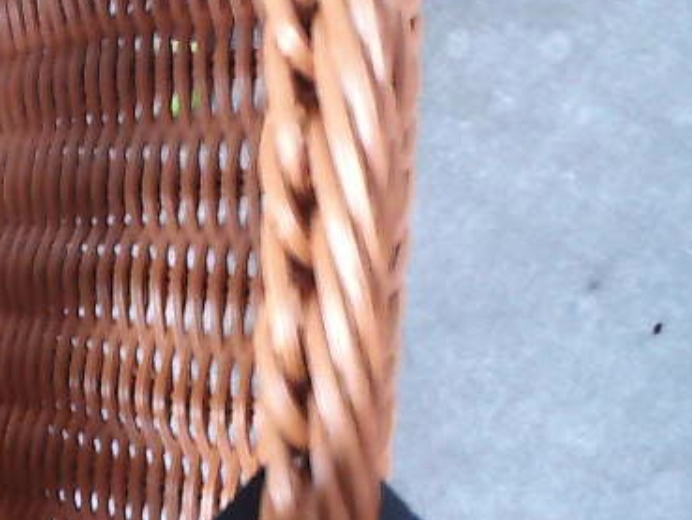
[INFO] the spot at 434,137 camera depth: 31 cm
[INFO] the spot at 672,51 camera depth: 28 cm
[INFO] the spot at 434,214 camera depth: 31 cm
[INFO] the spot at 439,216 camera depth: 31 cm
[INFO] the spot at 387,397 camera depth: 10 cm
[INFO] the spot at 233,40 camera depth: 21 cm
